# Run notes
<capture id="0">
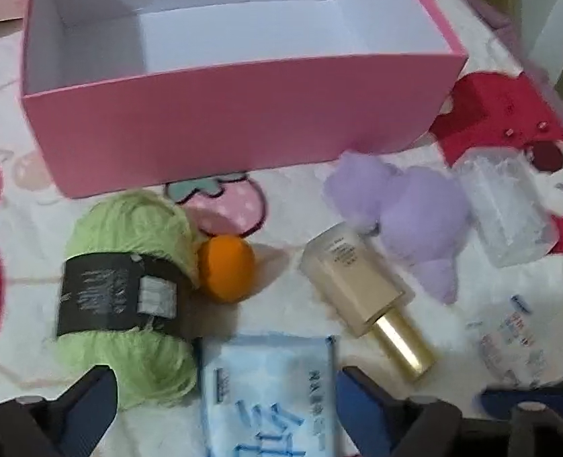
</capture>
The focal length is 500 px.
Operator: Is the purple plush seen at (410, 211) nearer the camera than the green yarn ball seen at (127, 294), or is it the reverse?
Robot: The green yarn ball.
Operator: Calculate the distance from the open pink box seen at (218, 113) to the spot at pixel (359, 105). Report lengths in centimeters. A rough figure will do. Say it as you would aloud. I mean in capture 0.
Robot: Ten centimetres.
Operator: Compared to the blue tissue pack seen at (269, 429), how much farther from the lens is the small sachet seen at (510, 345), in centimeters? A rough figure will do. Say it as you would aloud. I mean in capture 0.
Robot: Four centimetres.
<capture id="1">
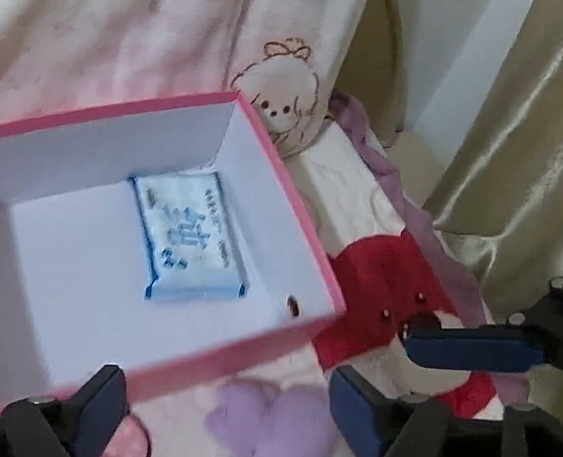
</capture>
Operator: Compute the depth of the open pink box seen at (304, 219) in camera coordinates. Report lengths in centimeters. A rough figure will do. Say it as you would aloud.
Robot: Thirty-seven centimetres.
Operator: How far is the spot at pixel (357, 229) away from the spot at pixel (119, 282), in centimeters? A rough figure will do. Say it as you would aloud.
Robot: Twenty-four centimetres.
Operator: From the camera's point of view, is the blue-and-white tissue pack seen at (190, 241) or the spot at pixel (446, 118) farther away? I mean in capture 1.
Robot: The spot at pixel (446, 118).
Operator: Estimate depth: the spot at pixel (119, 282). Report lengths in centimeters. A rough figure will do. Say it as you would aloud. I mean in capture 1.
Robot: Forty-one centimetres.
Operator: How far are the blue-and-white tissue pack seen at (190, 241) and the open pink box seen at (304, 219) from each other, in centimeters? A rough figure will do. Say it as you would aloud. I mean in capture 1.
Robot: Eleven centimetres.
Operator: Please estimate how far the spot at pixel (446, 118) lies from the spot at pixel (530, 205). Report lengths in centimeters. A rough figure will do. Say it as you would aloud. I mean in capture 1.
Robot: Thirty-three centimetres.
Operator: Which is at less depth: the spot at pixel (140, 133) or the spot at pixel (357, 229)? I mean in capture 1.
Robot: The spot at pixel (140, 133).
